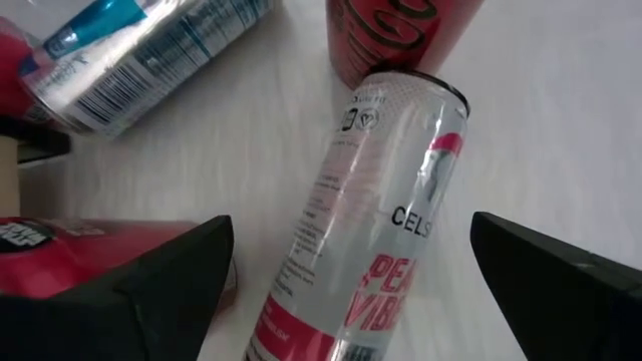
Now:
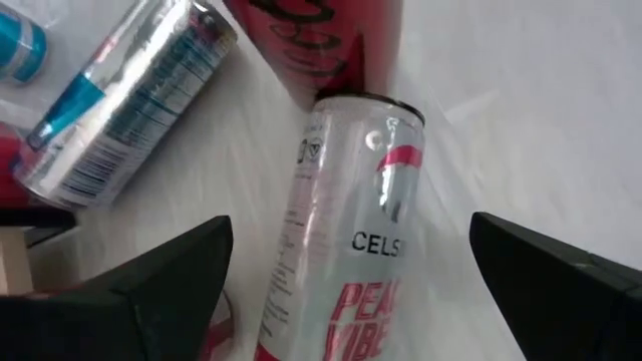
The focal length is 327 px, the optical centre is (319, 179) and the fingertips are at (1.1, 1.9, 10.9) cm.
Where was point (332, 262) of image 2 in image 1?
[367, 232]
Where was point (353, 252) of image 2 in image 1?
[391, 225]
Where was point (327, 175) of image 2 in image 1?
[373, 147]
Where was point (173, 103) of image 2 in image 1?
[210, 43]
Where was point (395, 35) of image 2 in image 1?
[464, 25]
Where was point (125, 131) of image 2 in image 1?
[157, 60]
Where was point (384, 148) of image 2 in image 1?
[433, 131]
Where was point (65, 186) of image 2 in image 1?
[80, 104]
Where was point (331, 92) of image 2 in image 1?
[390, 67]
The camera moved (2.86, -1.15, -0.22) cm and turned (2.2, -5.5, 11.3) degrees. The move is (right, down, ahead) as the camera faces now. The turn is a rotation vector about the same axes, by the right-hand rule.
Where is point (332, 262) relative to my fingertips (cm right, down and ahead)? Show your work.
Same point in image 1: (367, 232)
Lens distortion: small
Corrected for the turn = (367, 232) rotated by (-2.2, 5.5, -11.3) degrees = (411, 232)
Disparity in x = 411 - 332 = 79 px
Pixels from centre = 411 - 319 = 92 px
Depth = (focal length · move right - pixels from centre · move ahead) / disparity = (327 · 2.86 - 92 · (-0.22)) / 79 = (935.22 - (-20.24)) / 79 = 955.46 / 79 = 12.1 cm
Right of the camera = (x - centre x) · depth / focal length = (332 - 319) · 12.1 / 327 = 0.5 cm
Down from the camera = (y - centre y) · depth / focal length = (262 - 179) · 12.1 / 327 = 3.1 cm
Offset = (right, down, depth) - fingertips = (0.5, 3.1, 12.1) - (1.1, 1.9, 10.9) = (-0.6, 1.2, 1.2) cm
Between the fingers? maybe
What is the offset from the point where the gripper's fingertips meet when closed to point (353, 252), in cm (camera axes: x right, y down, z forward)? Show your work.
Same point in image 1: (391, 225)
Lens distortion: small
Corrected for the turn = (391, 225) rotated by (-2.2, 5.5, -11.3) degrees = (434, 221)
Disparity in x = 434 - 353 = 81 px
Pixels from centre = 434 - 319 = 115 px
Depth = (focal length · move right - pixels from centre · move ahead) / disparity = (327 · 2.86 - 115 · (-0.22)) / 81 = (935.22 - (-25.3)) / 81 = 960.52 / 81 = 11.9 cm
Right of the camera = (x - centre x) · depth / focal length = (353 - 319) · 11.9 / 327 = 1.2 cm
Down from the camera = (y - centre y) · depth / focal length = (252 - 179) · 11.9 / 327 = 2.7 cm
Offset = (right, down, depth) - fingertips = (1.2, 2.7, 11.9) - (1.1, 1.9, 10.9) = (0.1, 0.8, 1.0) cm
Between the fingers? maybe
